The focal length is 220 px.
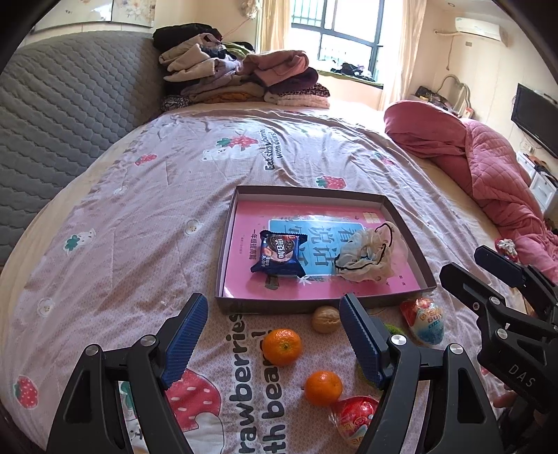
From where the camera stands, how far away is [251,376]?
0.187m

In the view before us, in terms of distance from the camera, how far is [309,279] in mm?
279

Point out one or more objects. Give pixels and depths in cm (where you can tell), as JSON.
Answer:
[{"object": "pink quilt", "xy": [488, 167]}, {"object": "crumpled pale net bag", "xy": [369, 258]}, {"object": "walnut", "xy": [325, 318], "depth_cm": 21.7}, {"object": "dark blue biscuit packet", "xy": [279, 253], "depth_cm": 27.7}, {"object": "shallow brown box", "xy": [244, 304], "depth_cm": 22.6}, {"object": "grey headboard", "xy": [62, 115]}]

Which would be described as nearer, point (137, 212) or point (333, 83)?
point (137, 212)

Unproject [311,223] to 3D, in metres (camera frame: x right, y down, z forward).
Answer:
(0.059, -0.027, 0.357)

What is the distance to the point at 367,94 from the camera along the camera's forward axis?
7.196ft

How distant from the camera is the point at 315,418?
159mm

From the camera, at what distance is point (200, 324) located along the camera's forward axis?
0.103 metres

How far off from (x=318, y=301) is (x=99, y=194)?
19.53 inches

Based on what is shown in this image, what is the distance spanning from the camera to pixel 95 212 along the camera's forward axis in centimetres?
32.1

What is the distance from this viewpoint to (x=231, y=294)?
0.833 ft

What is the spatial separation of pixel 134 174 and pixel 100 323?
14.57 inches

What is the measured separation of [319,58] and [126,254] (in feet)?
10.582

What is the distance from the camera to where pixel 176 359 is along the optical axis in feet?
0.232

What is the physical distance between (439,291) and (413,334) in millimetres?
118

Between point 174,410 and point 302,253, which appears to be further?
point 302,253

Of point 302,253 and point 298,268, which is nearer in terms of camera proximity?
point 298,268

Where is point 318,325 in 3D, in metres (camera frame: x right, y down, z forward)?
(0.047, 0.093, 0.218)
